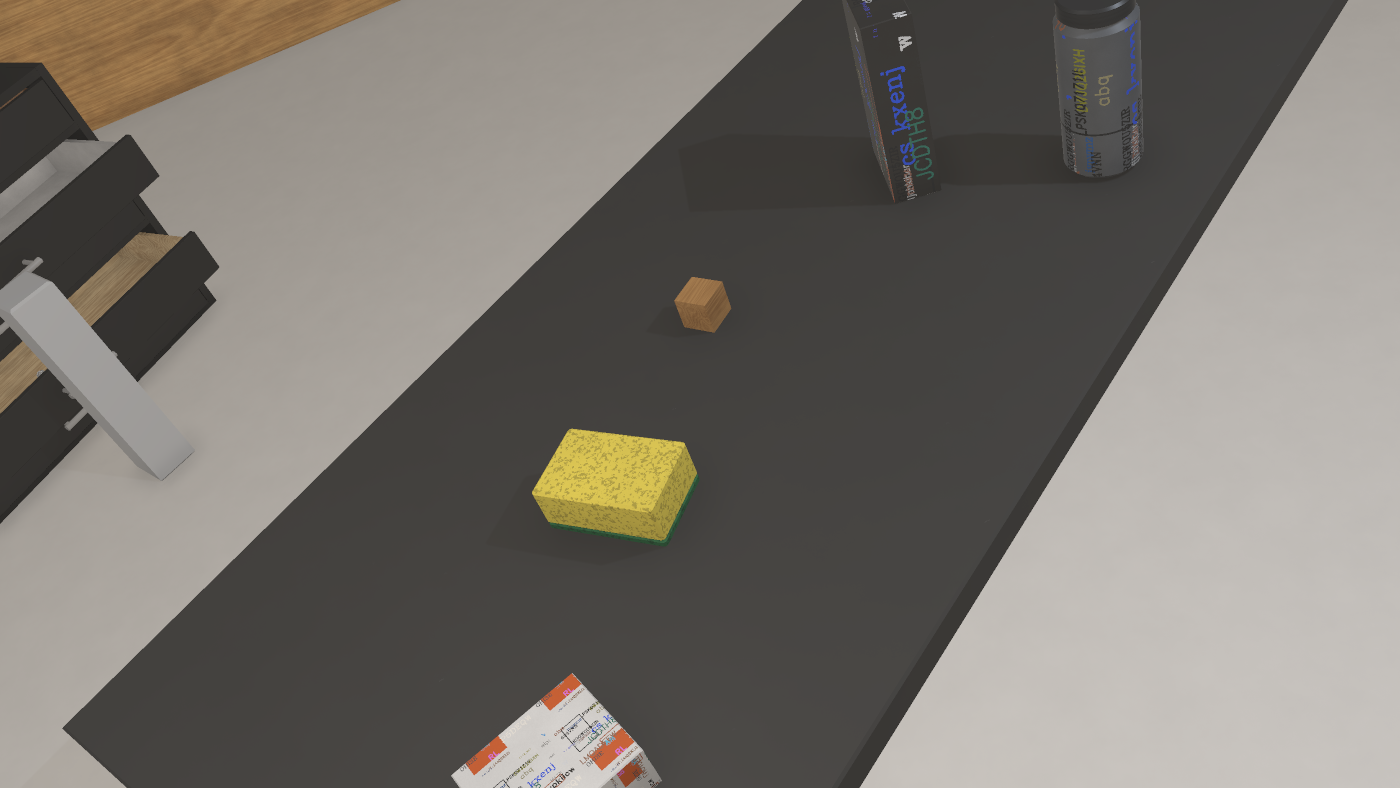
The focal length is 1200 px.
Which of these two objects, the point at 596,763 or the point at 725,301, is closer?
the point at 596,763

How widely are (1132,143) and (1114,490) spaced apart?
2.177 ft

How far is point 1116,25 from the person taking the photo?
86.6cm

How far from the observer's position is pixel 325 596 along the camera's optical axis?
2.864 feet

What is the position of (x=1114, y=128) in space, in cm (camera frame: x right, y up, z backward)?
(31.8, 20.4, -92.0)

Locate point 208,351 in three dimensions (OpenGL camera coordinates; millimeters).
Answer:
(-935, 81, -2278)

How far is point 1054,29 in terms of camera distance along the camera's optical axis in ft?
2.929

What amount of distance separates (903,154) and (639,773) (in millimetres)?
546

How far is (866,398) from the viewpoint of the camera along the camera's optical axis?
0.862m

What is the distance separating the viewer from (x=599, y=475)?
32.45 inches

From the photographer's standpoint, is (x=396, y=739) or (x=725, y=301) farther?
(x=725, y=301)

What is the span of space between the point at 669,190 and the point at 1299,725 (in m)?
0.841

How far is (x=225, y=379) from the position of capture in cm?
219.7

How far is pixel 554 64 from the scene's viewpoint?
8.893 feet

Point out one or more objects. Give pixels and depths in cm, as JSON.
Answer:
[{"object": "sponge", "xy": [617, 486], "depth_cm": 81.2}]

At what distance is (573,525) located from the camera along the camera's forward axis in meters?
0.842

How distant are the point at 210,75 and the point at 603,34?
116.4 centimetres

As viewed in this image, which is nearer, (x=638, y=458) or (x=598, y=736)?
(x=598, y=736)
